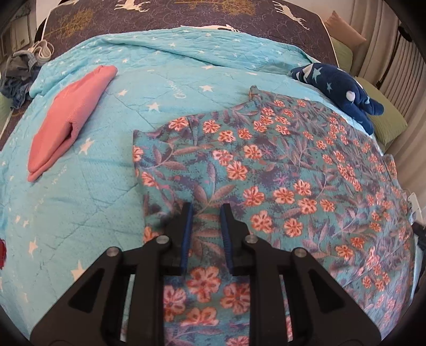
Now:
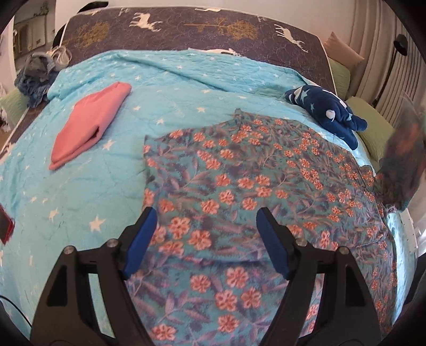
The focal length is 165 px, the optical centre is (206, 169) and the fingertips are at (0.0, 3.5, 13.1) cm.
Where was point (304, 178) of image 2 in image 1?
[343, 178]
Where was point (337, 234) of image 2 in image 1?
[378, 245]
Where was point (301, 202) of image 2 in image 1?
[348, 213]
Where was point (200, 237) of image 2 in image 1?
[237, 293]
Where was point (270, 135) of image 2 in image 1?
[297, 120]
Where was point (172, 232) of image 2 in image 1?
[195, 292]
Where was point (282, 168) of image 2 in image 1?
[319, 166]
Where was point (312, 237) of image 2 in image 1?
[362, 258]
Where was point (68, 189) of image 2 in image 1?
[43, 213]
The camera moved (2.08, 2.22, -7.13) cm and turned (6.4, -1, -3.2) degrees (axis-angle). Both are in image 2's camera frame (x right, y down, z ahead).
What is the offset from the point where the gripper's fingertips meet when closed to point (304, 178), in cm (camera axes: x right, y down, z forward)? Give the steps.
Same point in image 1: (343, 178)
Lens distortion: too large to triangulate
Estimated depth ~ 21.0 cm
Right of the camera ~ 14.3 cm
Down from the camera ~ 1.4 cm
From the fingertips = (right, down, depth) - fingertips = (14.3, 1.4, 21.0) - (0.0, 3.5, 13.1) = (14.3, -2.1, 7.9) cm
Between the fingers? no
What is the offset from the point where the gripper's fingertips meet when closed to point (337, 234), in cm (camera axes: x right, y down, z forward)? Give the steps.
Same point in image 1: (378, 245)
Lens distortion: too large to triangulate
Estimated depth ~ 14.3 cm
Right of the camera ~ 16.3 cm
Down from the camera ~ 8.1 cm
From the fingertips = (right, down, depth) - fingertips = (16.3, 8.1, 14.3) - (0.0, 3.5, 13.1) = (16.3, 4.6, 1.2) cm
Between the fingers? no
